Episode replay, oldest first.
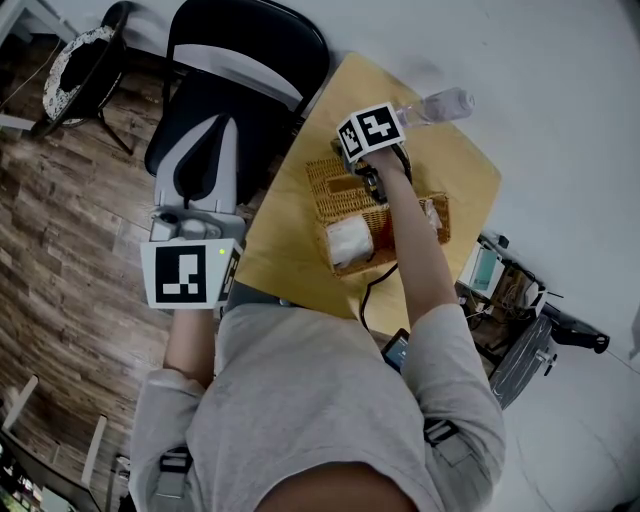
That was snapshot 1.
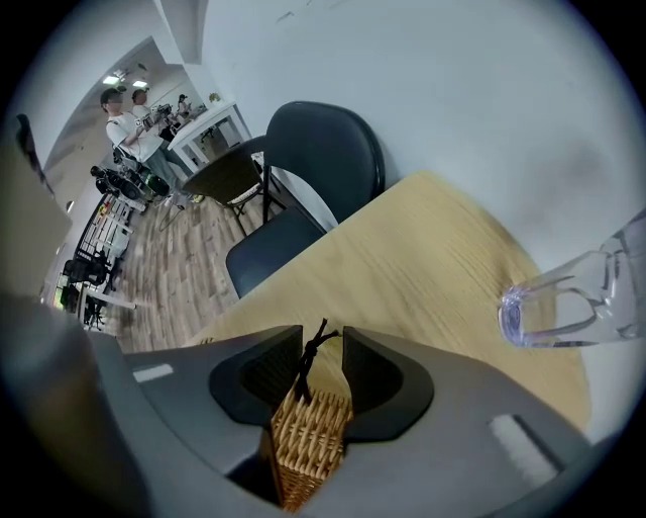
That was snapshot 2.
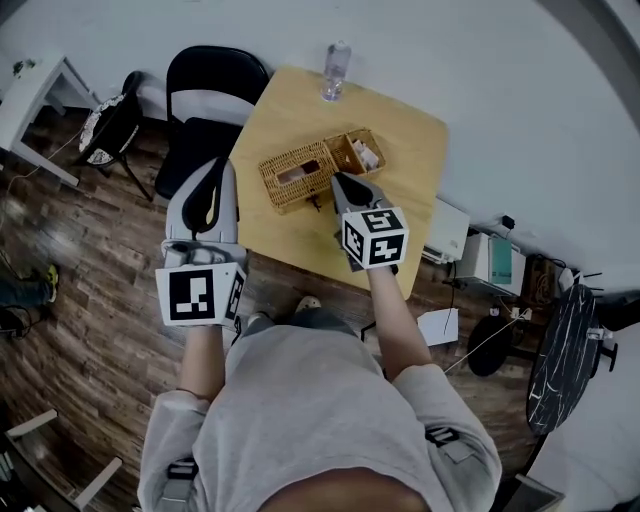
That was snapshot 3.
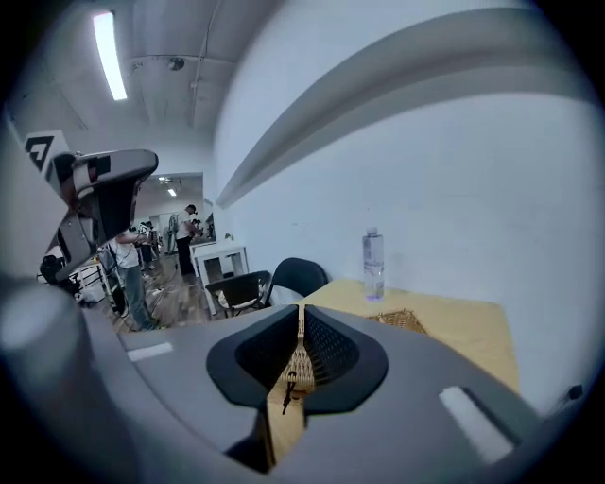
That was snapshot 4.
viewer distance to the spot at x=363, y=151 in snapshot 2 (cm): 19.1
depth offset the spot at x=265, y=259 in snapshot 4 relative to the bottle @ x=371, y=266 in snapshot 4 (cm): 82.5
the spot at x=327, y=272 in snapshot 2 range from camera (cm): 14.3
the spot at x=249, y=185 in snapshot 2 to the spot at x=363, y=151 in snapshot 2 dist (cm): 69.6
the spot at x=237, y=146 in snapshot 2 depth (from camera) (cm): 47.5
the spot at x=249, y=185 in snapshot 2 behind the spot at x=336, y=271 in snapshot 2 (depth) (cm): 54.8
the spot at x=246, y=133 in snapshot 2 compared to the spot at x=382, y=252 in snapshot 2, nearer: spot at x=382, y=252 in snapshot 2
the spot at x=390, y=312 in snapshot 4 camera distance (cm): 22.8
